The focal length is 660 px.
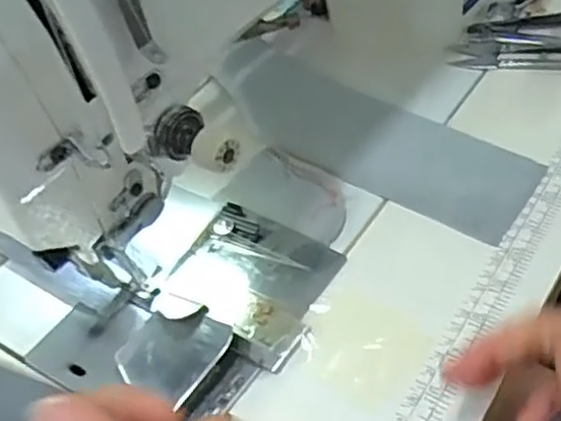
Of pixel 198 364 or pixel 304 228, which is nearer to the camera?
pixel 198 364

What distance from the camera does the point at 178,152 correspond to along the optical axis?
0.319 meters

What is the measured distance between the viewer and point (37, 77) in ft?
0.875

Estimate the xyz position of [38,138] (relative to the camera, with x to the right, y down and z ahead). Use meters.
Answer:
(-0.086, -0.026, 0.276)

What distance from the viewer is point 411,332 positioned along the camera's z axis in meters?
0.365

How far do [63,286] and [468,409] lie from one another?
0.800 ft

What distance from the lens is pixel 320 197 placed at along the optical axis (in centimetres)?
43.2

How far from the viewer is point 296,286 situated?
0.398 metres

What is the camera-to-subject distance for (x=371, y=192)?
17.17 inches

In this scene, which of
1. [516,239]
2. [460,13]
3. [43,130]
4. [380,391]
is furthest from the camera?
[460,13]

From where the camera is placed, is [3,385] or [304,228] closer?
[3,385]

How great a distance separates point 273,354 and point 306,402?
0.034 meters

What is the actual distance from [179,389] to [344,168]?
0.582 ft

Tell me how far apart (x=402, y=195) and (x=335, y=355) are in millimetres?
119

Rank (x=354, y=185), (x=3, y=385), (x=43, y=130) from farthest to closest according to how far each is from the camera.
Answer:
1. (x=354, y=185)
2. (x=43, y=130)
3. (x=3, y=385)

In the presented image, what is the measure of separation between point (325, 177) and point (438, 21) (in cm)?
17.0

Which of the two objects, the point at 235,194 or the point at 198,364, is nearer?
the point at 198,364

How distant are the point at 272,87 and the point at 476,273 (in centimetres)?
20.8

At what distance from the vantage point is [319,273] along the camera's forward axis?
1.325 feet

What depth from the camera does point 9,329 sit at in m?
0.422

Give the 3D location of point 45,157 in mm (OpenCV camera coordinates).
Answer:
(-85, -19, 281)

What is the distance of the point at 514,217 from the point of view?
1.322 ft

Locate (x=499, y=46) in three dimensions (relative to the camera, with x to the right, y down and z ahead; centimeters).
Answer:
(16.9, -12.7, 49.5)
